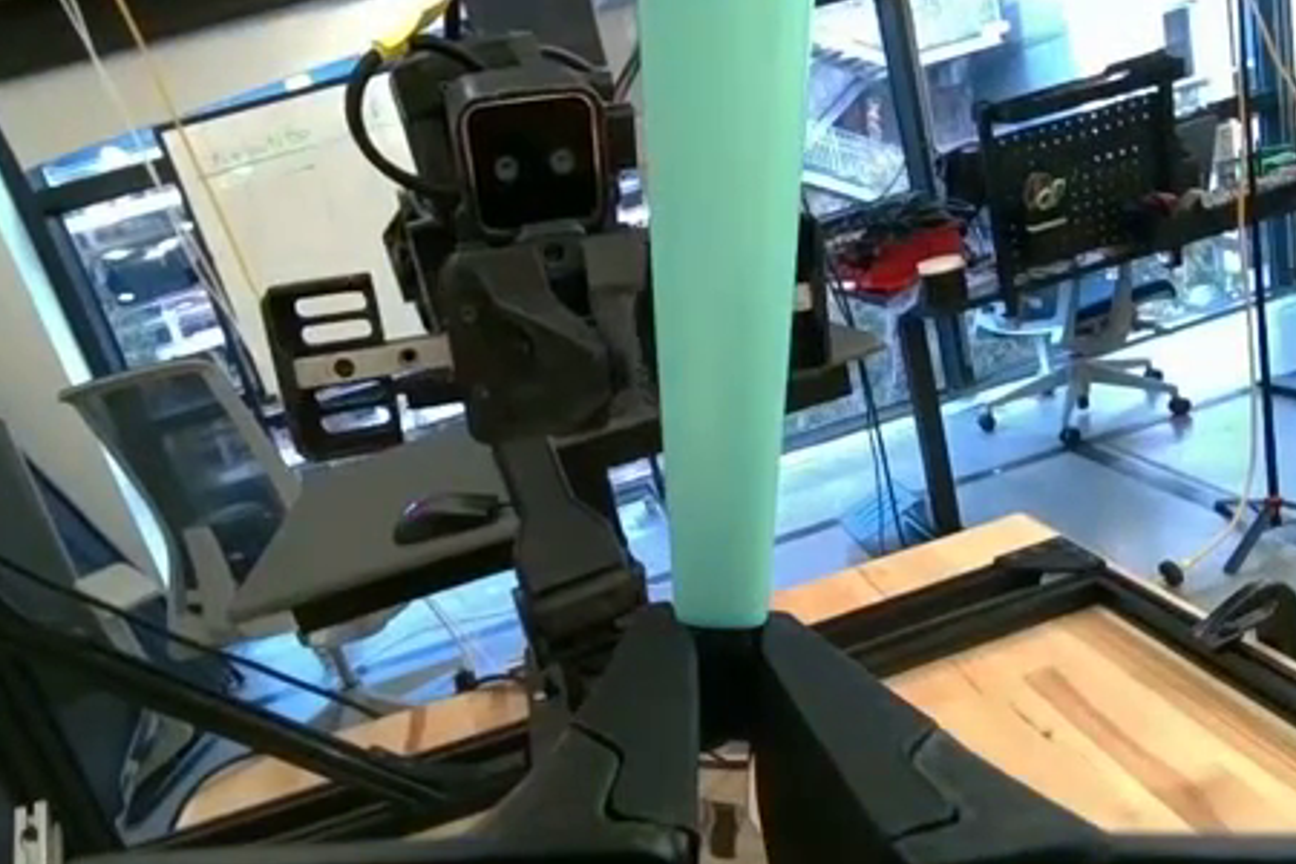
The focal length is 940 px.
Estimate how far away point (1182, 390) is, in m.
3.356
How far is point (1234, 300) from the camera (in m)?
3.665
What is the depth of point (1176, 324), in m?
3.692
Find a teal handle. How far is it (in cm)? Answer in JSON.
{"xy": [724, 15], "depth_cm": 7.1}
